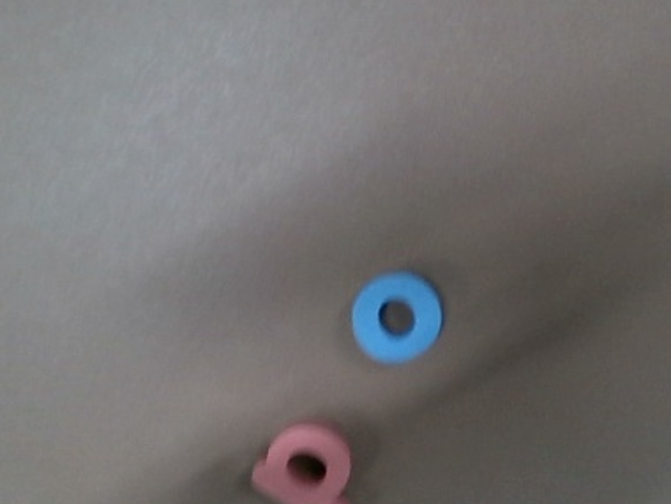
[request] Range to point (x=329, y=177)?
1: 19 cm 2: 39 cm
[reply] 1
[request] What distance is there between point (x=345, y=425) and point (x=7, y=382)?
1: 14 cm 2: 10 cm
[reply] 2
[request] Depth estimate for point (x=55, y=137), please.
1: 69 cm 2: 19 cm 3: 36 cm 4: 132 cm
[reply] 2
